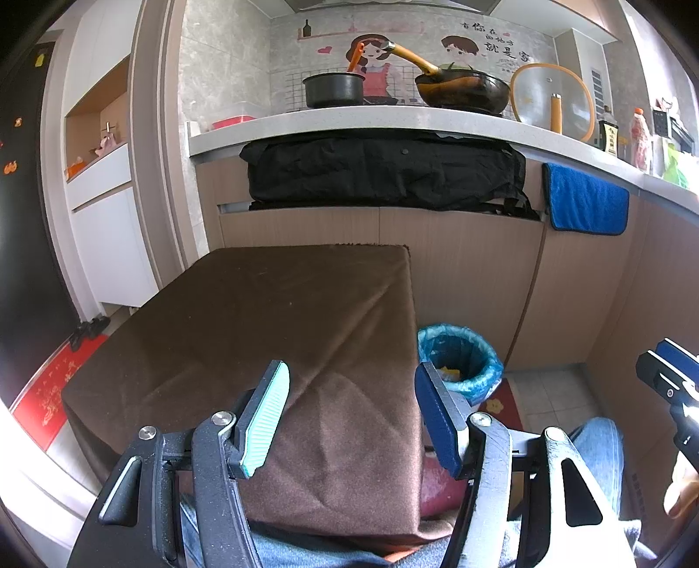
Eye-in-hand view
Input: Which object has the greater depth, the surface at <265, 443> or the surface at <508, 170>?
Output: surface at <508, 170>
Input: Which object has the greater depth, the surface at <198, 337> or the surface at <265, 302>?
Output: surface at <265, 302>
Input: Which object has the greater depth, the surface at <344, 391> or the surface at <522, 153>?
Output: surface at <522, 153>
